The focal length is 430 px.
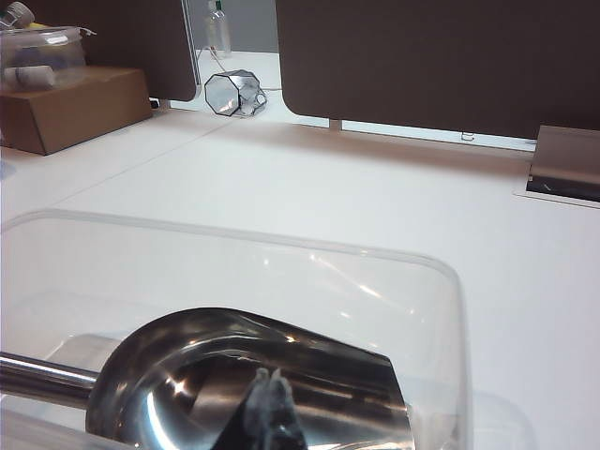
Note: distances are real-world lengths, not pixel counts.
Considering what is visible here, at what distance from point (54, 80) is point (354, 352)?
2.328 feet

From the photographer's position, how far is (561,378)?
282mm

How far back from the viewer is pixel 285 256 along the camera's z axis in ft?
1.364

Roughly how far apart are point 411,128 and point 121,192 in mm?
481

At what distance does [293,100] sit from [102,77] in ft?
1.134

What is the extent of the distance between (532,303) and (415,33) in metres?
0.414

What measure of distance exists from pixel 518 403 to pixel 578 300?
129 millimetres

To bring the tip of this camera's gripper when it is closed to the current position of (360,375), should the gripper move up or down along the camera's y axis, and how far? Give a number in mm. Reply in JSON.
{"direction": "down", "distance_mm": 47}

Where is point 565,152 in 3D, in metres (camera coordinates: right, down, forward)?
(0.337, -0.092, 0.555)

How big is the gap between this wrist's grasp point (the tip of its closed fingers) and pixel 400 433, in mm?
148

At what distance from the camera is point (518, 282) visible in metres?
0.368

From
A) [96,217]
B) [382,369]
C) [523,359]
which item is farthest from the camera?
[96,217]

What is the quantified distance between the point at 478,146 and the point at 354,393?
53.5cm

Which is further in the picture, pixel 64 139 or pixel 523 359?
pixel 64 139

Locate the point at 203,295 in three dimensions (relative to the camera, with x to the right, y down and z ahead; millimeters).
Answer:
(-87, 62, 367)

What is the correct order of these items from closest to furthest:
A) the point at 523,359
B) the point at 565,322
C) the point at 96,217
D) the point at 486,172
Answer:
the point at 523,359
the point at 565,322
the point at 96,217
the point at 486,172

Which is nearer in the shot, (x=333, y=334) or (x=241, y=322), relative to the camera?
(x=241, y=322)

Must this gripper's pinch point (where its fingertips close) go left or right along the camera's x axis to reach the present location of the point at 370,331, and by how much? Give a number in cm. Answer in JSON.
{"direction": "right", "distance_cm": 5.8}

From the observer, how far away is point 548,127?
556 millimetres

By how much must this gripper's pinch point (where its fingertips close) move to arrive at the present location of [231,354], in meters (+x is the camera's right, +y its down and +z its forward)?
(-0.033, 0.037, 0.145)

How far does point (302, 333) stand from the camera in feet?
0.824

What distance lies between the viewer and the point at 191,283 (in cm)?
38.3

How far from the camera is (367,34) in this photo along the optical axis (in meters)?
0.630

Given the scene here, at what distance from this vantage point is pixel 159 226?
1.565 feet

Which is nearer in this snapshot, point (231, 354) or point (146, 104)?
point (231, 354)

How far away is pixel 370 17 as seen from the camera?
2.019 feet

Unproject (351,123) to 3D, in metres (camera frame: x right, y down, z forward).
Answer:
(0.082, -0.181, 0.768)
